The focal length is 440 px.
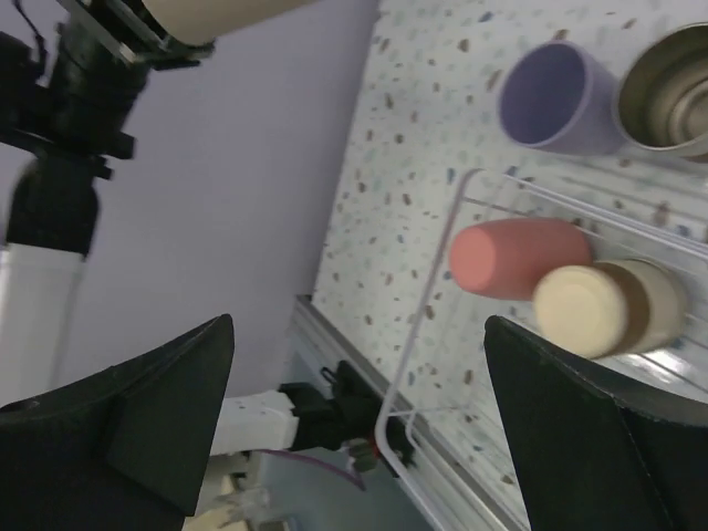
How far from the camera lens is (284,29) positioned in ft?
2.11

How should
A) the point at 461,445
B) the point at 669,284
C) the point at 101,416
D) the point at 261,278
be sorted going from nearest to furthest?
the point at 101,416 → the point at 669,284 → the point at 461,445 → the point at 261,278

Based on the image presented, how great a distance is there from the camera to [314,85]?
0.70 metres

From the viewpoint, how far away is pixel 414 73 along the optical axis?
602 millimetres

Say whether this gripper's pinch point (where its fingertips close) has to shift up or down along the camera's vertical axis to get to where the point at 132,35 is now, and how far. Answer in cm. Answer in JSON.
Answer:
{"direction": "up", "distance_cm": 16.9}

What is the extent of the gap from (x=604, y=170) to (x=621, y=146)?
24 mm

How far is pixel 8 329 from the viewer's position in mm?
343

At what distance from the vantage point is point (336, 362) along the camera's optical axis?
0.74m

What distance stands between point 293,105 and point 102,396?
0.69 meters

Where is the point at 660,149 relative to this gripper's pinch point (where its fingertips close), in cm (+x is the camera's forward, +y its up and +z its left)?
(13.3, 9.8, -19.7)

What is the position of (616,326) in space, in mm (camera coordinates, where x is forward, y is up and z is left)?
(274, -35, -161)

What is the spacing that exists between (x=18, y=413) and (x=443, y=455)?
1.757ft

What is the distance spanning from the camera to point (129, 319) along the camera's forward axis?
70.3 centimetres

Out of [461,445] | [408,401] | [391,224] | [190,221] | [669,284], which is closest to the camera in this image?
[669,284]

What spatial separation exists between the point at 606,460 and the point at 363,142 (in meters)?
0.67

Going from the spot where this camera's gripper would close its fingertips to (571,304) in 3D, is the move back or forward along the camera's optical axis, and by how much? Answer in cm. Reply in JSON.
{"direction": "forward", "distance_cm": 15.0}

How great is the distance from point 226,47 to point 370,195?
294mm

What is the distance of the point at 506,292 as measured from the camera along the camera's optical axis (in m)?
0.34

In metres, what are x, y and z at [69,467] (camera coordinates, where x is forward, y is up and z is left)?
(0.066, -0.030, 0.045)

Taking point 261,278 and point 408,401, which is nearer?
point 408,401

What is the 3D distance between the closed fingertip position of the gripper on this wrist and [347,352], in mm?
577

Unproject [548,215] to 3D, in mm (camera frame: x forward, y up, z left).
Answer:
(435, 57, -186)

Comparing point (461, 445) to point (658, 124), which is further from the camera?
point (461, 445)

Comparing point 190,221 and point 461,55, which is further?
point 190,221

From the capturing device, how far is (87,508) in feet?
0.24

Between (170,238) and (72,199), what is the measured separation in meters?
0.37

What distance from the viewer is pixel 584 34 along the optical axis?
40.6 centimetres
